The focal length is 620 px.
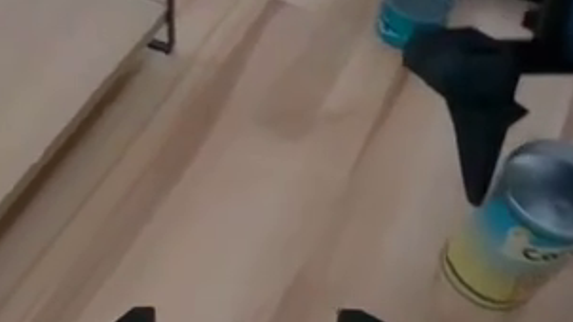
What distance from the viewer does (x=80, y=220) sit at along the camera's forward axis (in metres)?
0.427

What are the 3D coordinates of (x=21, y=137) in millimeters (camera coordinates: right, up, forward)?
(-185, 18, 412)

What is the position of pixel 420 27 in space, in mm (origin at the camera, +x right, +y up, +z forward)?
(113, 114, 572)

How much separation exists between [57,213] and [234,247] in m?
0.131

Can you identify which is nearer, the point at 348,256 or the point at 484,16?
the point at 348,256

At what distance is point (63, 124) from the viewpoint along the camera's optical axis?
1.395 feet

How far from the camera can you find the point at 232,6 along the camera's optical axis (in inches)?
23.44

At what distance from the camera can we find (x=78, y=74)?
1.493 ft

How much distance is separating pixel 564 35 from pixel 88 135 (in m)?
0.327

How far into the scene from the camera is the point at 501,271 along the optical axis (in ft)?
1.330

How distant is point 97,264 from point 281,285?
5.04 inches

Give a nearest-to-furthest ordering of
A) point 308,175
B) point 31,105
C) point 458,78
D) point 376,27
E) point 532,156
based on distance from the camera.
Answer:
point 458,78 → point 532,156 → point 31,105 → point 308,175 → point 376,27

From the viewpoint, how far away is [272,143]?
49.8cm

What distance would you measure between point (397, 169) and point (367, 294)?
4.55 inches

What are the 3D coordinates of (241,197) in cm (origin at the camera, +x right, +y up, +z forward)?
(-3.4, -2.8, 46.0)

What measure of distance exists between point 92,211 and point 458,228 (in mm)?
269

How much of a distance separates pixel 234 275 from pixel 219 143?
0.389 ft

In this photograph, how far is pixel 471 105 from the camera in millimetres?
333

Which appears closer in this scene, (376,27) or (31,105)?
(31,105)

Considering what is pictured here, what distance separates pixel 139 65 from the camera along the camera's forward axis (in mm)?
531

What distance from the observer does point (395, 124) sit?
1.737 ft

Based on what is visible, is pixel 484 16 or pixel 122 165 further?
pixel 484 16

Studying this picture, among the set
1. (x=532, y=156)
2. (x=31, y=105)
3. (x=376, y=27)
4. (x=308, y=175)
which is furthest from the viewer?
(x=376, y=27)
